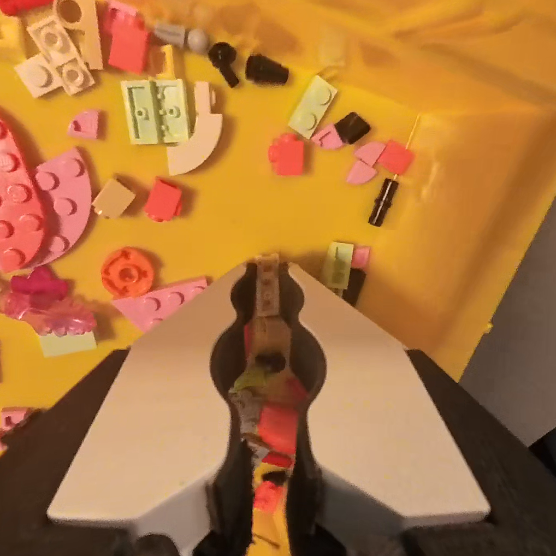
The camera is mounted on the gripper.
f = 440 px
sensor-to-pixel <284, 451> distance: 183 mm
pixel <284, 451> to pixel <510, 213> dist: 127 mm
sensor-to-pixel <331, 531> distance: 72 mm
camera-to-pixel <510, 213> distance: 116 mm
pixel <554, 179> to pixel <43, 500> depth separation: 50 mm
